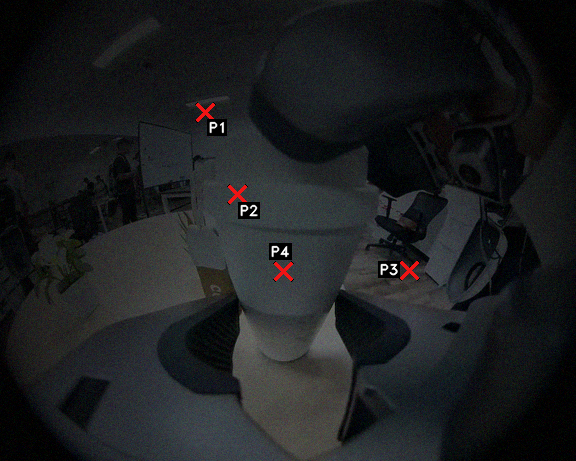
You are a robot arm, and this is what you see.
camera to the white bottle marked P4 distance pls ~0.04m.
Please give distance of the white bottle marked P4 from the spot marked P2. ~0.02m.
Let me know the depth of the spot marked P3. ~1.33m.
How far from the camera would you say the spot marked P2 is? ~0.03m.
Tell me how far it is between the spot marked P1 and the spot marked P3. ~6.49m.
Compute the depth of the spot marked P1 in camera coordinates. ~3.32m.
